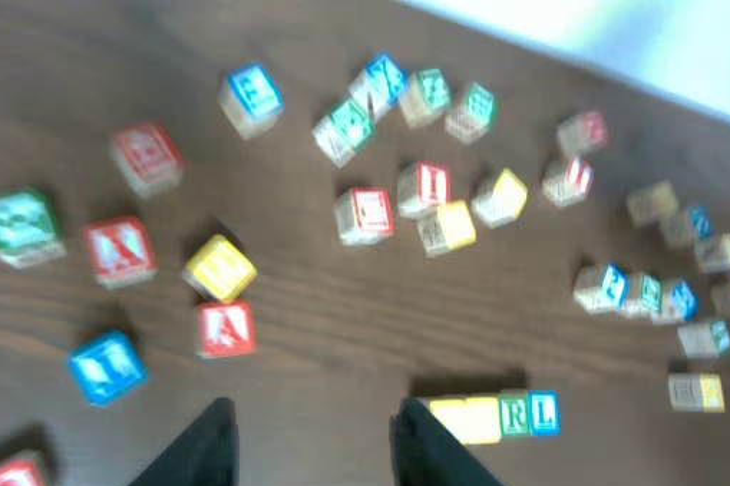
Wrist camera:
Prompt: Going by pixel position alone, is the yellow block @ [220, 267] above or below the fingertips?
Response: In the picture, the yellow block @ [220, 267] is above the fingertips.

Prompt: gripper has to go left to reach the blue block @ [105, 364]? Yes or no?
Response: Yes

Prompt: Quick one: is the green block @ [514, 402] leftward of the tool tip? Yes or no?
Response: No

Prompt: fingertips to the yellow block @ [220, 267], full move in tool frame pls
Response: Move the gripper 5.6 centimeters to the left, 5.9 centimeters down and 18.5 centimeters forward.

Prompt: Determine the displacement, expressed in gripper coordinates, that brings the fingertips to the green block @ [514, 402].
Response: The hand-frame displacement from the fingertips to the green block @ [514, 402] is 15.2 centimeters to the right, 17.8 centimeters down and 19.5 centimeters forward.

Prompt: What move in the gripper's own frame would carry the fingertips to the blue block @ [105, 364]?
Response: Measured from the fingertips in the gripper's frame, the blue block @ [105, 364] lies 11.2 centimeters to the left, 9.1 centimeters down and 13.1 centimeters forward.

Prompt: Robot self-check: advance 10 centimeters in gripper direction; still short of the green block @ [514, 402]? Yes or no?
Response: Yes

